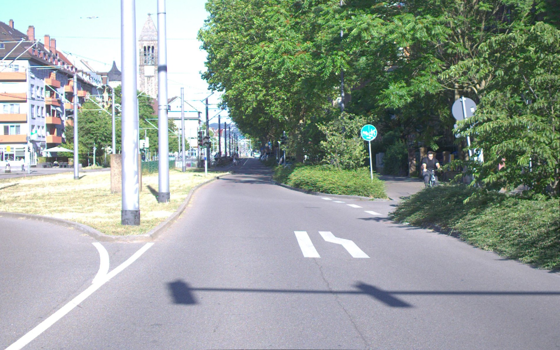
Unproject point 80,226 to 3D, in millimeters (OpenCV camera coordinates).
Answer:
(-4161, 1146, 21016)

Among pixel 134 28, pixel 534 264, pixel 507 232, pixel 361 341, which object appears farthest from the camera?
pixel 134 28

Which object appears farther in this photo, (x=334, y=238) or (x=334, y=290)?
(x=334, y=238)

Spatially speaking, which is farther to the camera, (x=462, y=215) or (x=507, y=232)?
(x=462, y=215)

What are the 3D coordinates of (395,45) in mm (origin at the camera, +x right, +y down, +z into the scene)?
(4589, -4903, 39066)

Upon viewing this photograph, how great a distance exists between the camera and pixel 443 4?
146 ft

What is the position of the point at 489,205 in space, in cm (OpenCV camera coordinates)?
(403, 65, 1910)

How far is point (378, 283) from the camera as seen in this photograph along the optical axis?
40.7 ft

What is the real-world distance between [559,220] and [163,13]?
58.9 feet

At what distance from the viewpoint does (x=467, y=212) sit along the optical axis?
19773 mm

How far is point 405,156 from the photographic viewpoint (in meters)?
64.0

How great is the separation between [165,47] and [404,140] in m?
36.2

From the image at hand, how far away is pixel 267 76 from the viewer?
234ft

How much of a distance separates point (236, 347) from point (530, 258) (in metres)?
7.88

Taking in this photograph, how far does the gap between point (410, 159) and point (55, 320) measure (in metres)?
55.0

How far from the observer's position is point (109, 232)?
59.4 feet

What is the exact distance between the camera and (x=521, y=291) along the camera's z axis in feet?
38.7

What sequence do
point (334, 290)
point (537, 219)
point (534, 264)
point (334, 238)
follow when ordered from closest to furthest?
point (334, 290) → point (534, 264) → point (537, 219) → point (334, 238)

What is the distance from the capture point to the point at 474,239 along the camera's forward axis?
59.7 feet

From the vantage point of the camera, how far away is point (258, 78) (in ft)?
234

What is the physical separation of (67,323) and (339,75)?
38.5 metres

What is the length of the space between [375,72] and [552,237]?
28228 mm

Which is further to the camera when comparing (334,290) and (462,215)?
(462,215)
